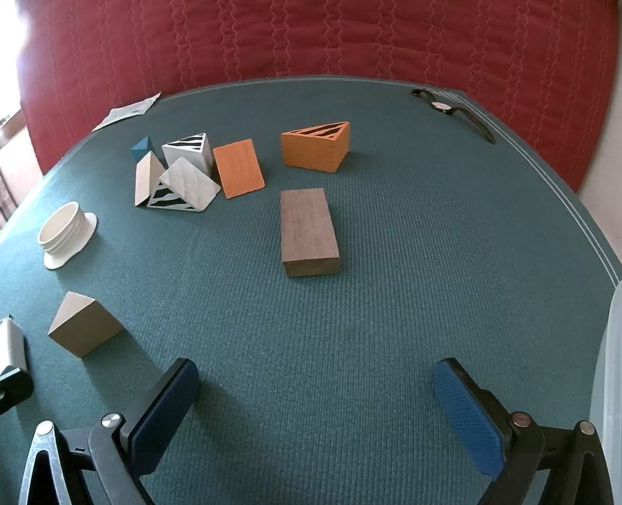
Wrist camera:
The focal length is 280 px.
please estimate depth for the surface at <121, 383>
10.1 cm
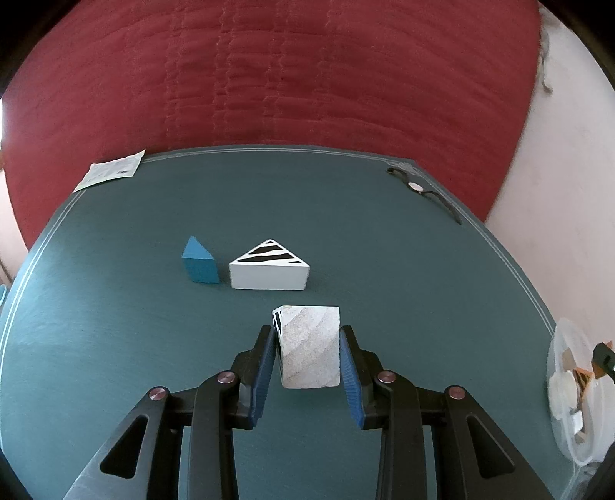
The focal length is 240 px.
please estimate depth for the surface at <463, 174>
58.7 cm
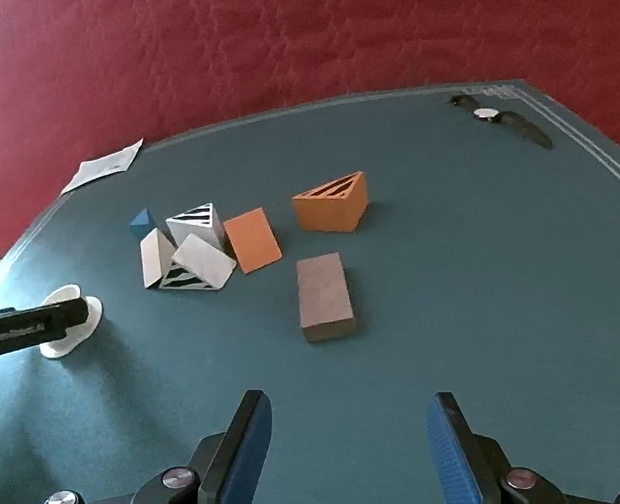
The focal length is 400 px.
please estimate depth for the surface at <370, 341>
20.5 cm
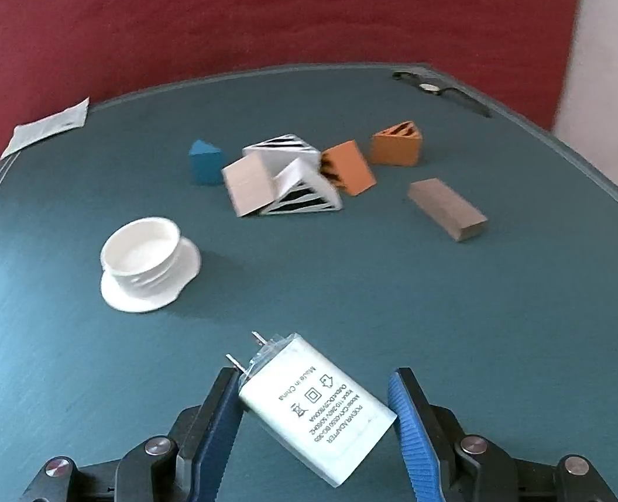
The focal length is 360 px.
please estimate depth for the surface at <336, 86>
48.0 cm
